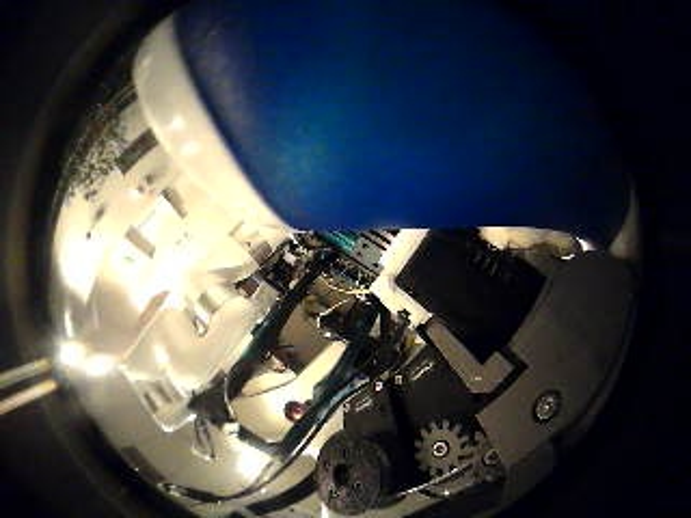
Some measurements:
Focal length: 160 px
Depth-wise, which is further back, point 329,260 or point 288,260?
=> Point 288,260.
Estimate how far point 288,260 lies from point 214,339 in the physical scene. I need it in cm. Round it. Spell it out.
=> Thirty-three centimetres.
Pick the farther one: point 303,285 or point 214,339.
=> Point 303,285.
